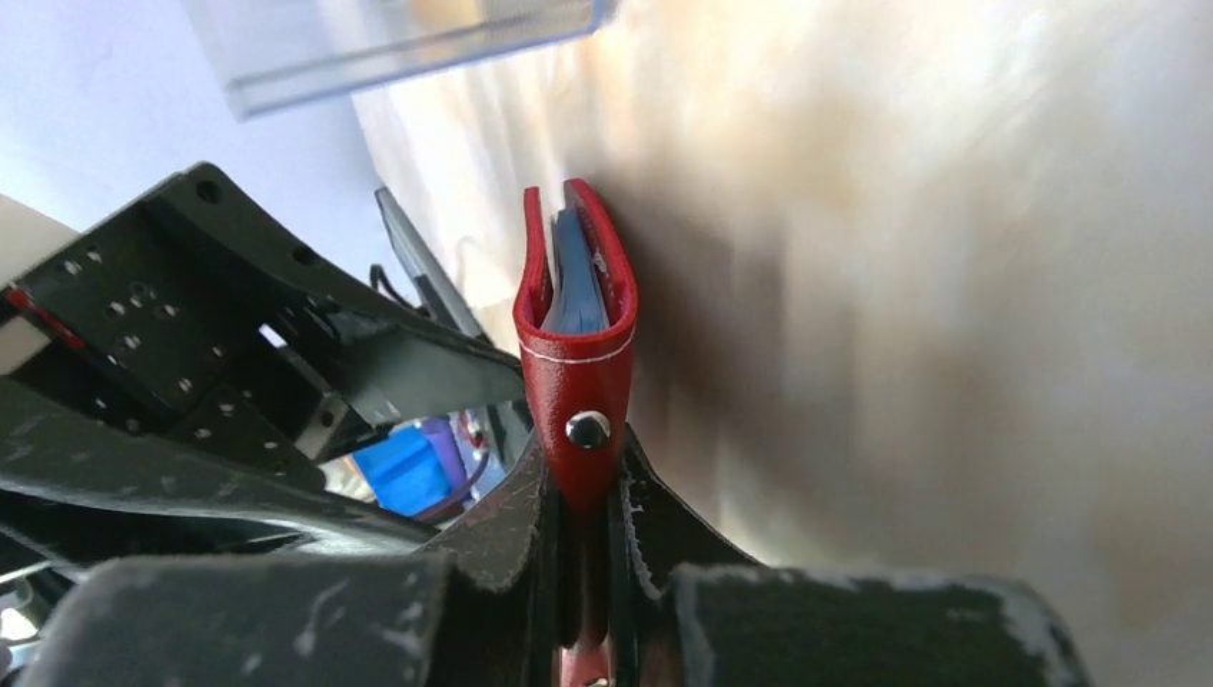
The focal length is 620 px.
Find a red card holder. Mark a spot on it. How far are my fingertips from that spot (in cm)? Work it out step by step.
Where the fingertips would meet: at (590, 433), depth ~ 14.9 cm
Red card holder: at (574, 364), depth ~ 9.0 cm
Forward = object depth - fingertip depth = 9.0 - 14.9 = -5.9 cm
Right of the fingertips ~ -0.1 cm
Down from the fingertips ~ -1.8 cm
Total distance = sqrt(forward**2 + right**2 + down**2) = sqrt((-5.9)**2 + (-0.1)**2 + (-1.8)**2) = 6.2 cm
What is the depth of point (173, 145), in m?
0.590
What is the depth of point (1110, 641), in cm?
6.8
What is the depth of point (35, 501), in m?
0.138
